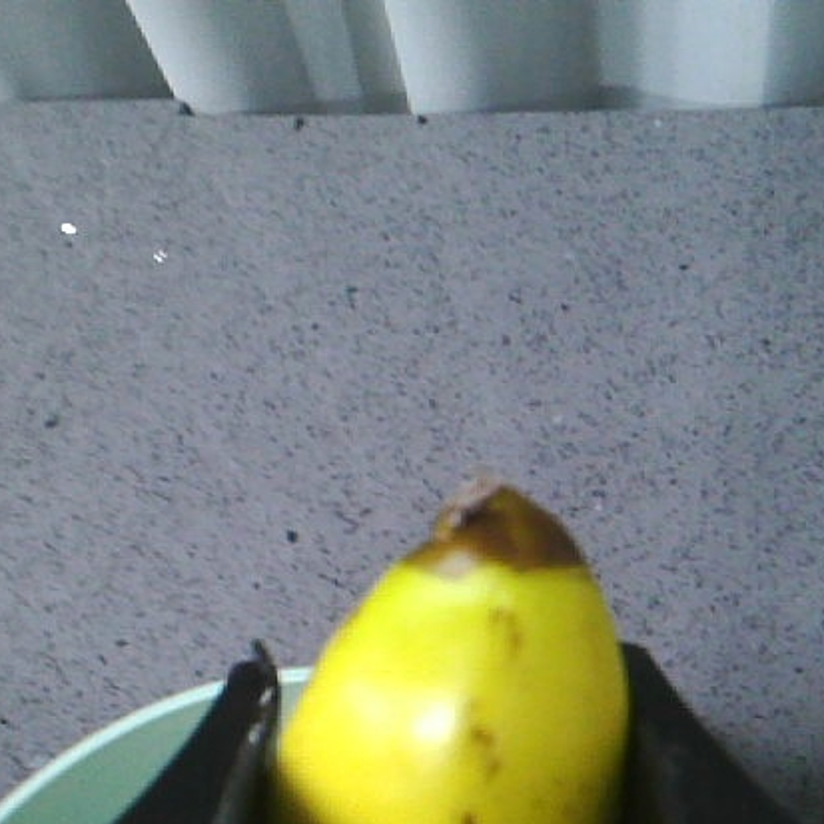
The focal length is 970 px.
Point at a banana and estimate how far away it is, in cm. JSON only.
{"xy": [445, 793], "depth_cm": 8.3}
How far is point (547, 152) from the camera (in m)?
0.441
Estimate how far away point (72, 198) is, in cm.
49.6
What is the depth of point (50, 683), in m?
0.345
